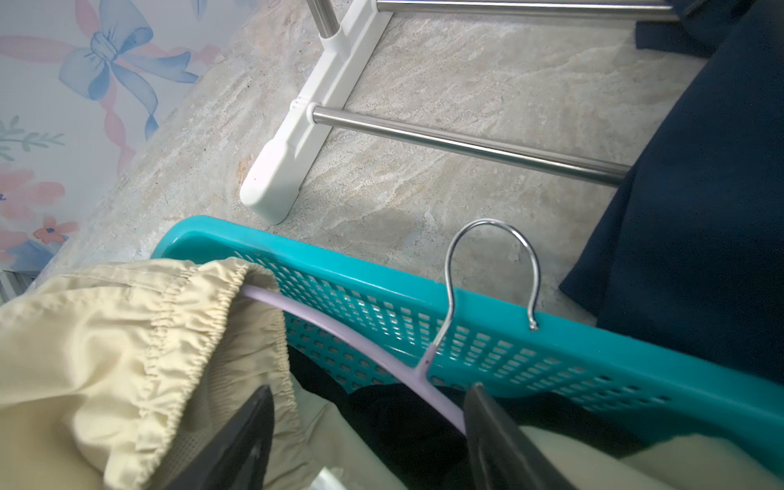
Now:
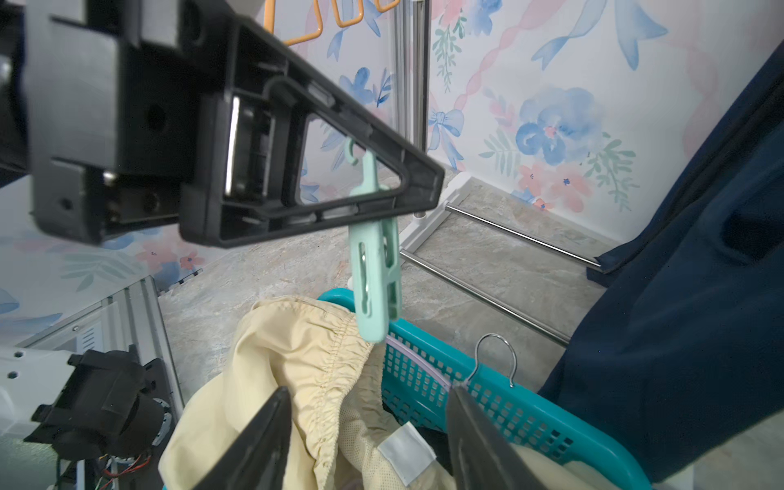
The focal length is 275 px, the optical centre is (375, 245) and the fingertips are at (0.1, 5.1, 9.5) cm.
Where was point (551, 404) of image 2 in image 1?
[620, 342]
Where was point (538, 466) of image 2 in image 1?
[593, 481]
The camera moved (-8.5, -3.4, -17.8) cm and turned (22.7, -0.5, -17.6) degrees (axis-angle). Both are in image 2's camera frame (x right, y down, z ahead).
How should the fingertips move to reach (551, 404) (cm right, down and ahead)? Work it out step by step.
Same point in image 1: (620, 342)
Lens distortion: small
Corrected for the turn = (620, 342) rotated by (-22.7, 0.5, 17.6) degrees = (637, 604)
Parallax in y = 604 − 404 = 200 px
Pixels from centre = 604 − 245 = 359 px
Depth = (focal length × move down − pixels from centre × move ahead) / parallax = (275 × (-3.4) − 359 × (-17.8)) / 200 = (-935 − (-6390.2)) / 200 = 5455.2 / 200 = 27.3 cm
Right of the camera ≈ 17.6 cm
Down from the camera ≈ 14.8 cm
Offset = (right, down, depth) − fingertips = (17.6, 14.8, 27.3) − (0.1, 5.1, 9.5) = (17.5, 9.7, 17.8) cm
Between the fingers? no
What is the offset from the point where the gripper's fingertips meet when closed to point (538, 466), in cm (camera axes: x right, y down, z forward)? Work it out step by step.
Same point in image 1: (593, 481)
Lens distortion: small
Corrected for the turn = (593, 481) rotated by (-22.7, 0.5, 17.6) degrees = (603, 935)
Parallax in y = 935 − 466 = 469 px
Pixels from centre = 935 − 245 = 690 px
Depth = (focal length × move down − pixels from centre × move ahead) / parallax = (275 × (-3.4) − 690 × (-17.8)) / 469 = (-935 − (-12282)) / 469 = 11347 / 469 = 24.2 cm
Right of the camera ≈ 14.4 cm
Down from the camera ≈ 18.2 cm
Offset = (right, down, depth) − fingertips = (14.4, 18.2, 24.2) − (0.1, 5.1, 9.5) = (14.3, 13.1, 14.7) cm
Between the fingers? no
